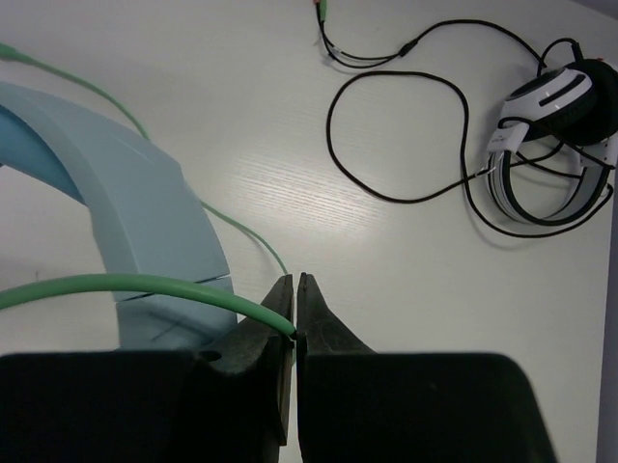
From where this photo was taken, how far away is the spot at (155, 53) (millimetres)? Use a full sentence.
Measured from the camera, the spot at (155, 53) is 396 mm away.

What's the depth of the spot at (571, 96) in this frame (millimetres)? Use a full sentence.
Seen from the camera, the spot at (571, 96) lies at a depth of 401 mm.

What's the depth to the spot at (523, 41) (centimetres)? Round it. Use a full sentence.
Relative to the camera, the spot at (523, 41) sits at a depth of 51 cm.

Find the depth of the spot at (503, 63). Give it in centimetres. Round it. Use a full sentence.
The camera is separated from the spot at (503, 63) by 50 cm.

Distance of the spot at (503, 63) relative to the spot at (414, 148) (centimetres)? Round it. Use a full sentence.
The estimated distance from the spot at (503, 63) to the spot at (414, 148) is 19 cm.

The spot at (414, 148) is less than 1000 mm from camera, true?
yes

